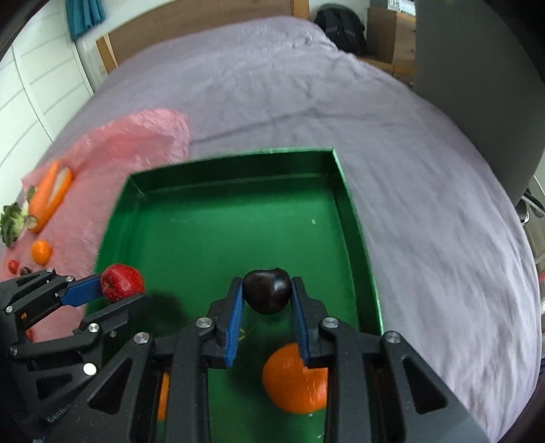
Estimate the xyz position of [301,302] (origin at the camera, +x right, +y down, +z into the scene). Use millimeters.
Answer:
(17, 36, 97)

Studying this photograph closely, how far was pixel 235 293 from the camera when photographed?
10.5 centimetres

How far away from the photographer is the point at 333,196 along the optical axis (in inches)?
7.35

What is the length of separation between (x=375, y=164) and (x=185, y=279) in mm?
222

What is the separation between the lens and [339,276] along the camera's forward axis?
0.15 meters

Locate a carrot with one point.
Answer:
(46, 189)

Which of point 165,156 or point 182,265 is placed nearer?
point 182,265

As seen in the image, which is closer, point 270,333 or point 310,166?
point 270,333

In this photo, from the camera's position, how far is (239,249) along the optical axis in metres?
0.17

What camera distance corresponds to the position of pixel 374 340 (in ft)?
0.23

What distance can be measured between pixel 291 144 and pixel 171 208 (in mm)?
152

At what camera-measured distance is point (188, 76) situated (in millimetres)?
491

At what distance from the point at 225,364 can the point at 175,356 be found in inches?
0.77

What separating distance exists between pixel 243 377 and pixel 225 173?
0.592 feet

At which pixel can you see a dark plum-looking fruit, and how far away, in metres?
(267,294), 0.110 metres

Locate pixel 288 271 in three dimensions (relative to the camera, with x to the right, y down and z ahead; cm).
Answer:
(1.7, 3.2, 15.6)

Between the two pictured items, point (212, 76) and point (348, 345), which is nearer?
point (348, 345)

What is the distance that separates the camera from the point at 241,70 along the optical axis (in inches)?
17.68

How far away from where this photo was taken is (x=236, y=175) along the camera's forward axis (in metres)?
0.20
